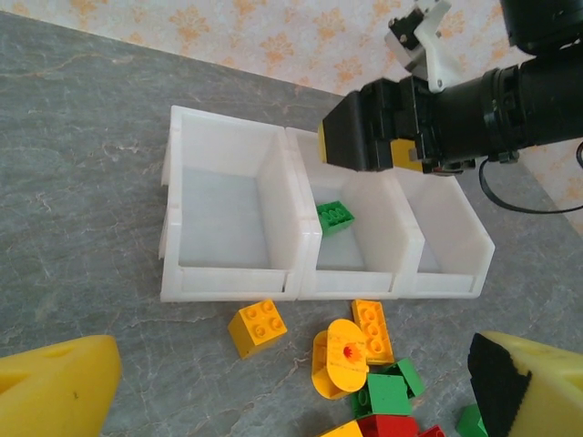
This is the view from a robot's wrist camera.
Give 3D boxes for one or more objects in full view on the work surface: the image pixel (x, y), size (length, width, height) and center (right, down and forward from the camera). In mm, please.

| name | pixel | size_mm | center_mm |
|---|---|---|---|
| white plastic bin | [237, 228] | [174, 126, 79] | [-60, -7, 346] |

